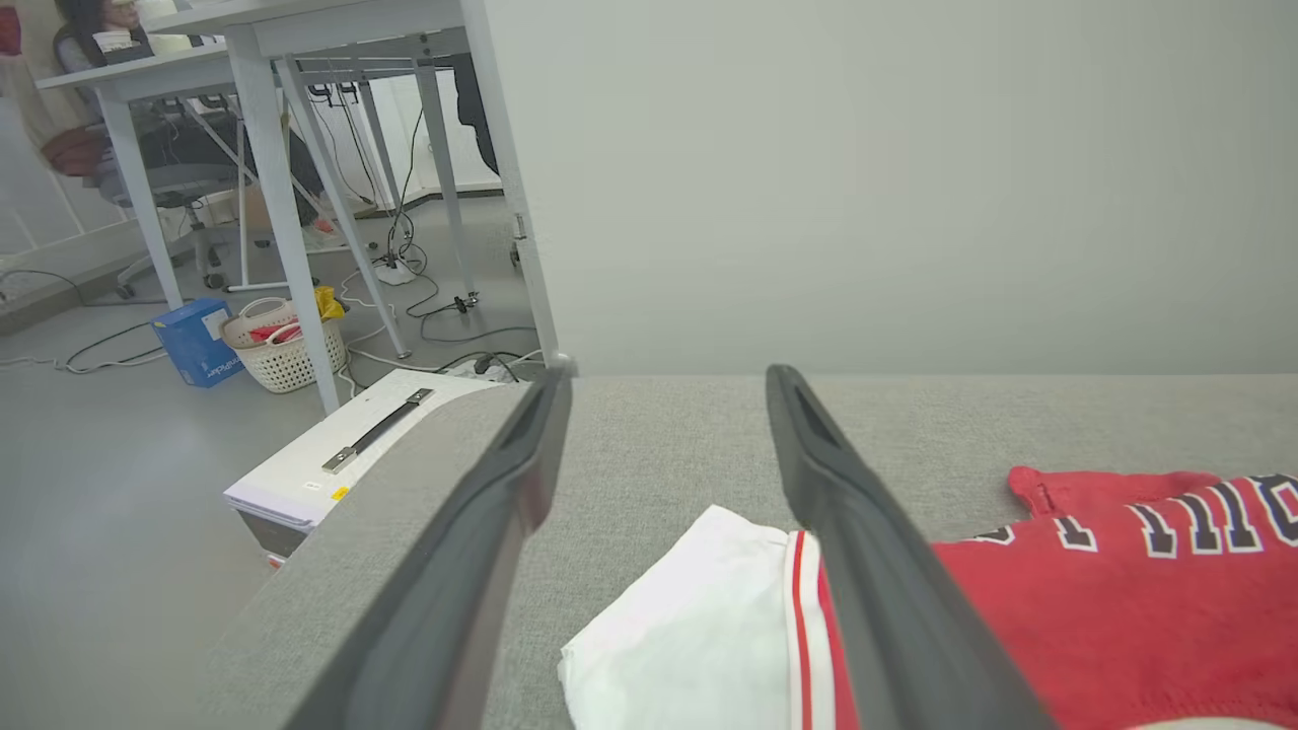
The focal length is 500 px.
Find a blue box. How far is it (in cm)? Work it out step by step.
Location: (187, 327)
Edge pixels: (184, 306), (221, 380)
Apparent size = √((221 - 184)² + (380 - 306)²) = 83 px
Physical size ≈ 21.9 cm
Distance = focal length · physical size / apparent size = 500 · 21.9 / 83 = 131.9 cm
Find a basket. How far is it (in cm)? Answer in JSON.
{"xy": [277, 361], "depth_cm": 120.1}
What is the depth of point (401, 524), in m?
0.334
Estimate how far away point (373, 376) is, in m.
1.270
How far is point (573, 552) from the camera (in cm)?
29.0
